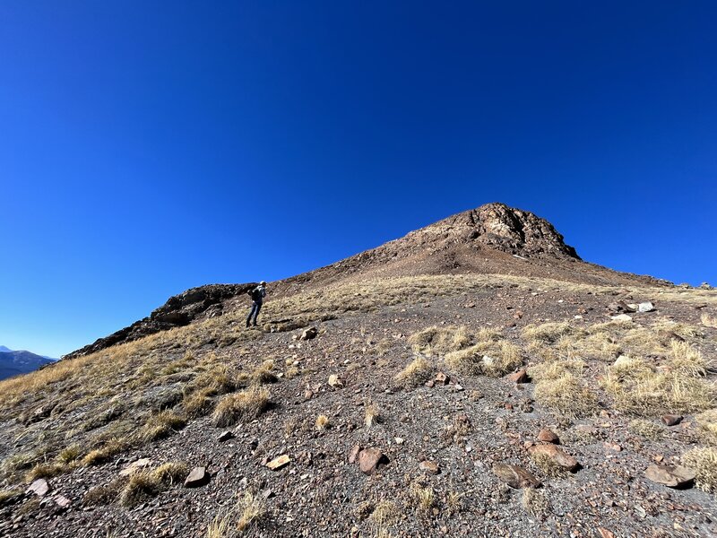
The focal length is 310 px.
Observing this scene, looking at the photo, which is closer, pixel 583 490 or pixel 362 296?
pixel 583 490

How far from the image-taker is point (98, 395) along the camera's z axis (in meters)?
9.68

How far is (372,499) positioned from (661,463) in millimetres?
4019

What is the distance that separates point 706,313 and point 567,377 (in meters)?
8.72

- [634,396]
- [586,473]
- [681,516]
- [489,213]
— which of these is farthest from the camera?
[489,213]

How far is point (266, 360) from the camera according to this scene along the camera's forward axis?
10477 mm

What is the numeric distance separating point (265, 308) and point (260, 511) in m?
18.3

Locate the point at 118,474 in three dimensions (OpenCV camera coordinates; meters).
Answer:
(-4.22, 3.62, 5.49)

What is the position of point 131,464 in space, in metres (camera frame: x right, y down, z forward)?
(-4.21, 3.62, 5.78)

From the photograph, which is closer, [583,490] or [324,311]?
[583,490]

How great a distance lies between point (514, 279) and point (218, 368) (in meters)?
22.5

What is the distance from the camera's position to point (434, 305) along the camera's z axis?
17000 millimetres

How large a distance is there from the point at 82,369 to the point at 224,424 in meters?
11.7

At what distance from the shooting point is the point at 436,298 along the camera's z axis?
18.8 metres

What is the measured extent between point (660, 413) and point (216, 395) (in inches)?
375

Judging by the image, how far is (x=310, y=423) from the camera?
21.3 ft

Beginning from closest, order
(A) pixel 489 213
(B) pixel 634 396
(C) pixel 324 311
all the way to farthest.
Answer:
(B) pixel 634 396
(C) pixel 324 311
(A) pixel 489 213

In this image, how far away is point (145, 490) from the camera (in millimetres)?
4895

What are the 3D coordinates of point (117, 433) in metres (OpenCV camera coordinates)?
(-5.28, 3.61, 6.84)

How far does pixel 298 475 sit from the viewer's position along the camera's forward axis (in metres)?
5.01

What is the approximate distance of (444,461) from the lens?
501cm

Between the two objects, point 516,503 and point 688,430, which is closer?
point 516,503

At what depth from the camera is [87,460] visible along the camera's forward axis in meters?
5.86
